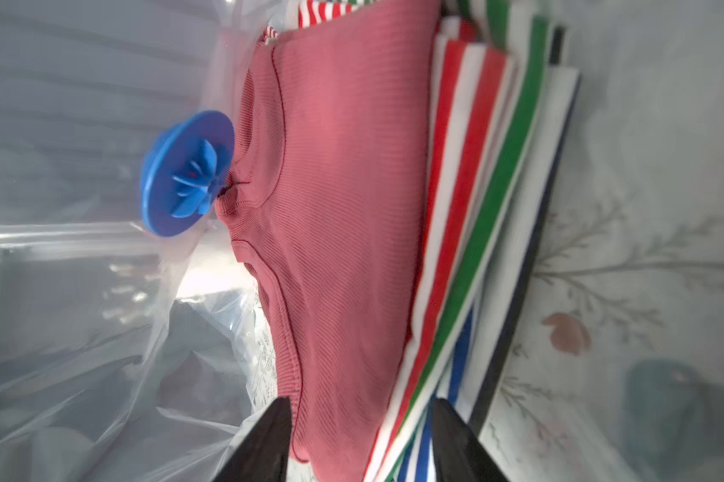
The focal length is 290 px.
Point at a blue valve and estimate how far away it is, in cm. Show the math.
Pixel: (187, 172)
Endpoints: (164, 237), (202, 110)
Apparent span = sqrt((202 - 164)^2 + (237 - 110)^2) = 133 px
Physical span: about 4.7 cm
Distance from the camera = focal length * physical span / apparent span = 290 * 4.7 / 133 = 10.2 cm
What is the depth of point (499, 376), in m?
0.09
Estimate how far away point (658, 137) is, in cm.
6.2
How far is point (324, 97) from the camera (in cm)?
11.3
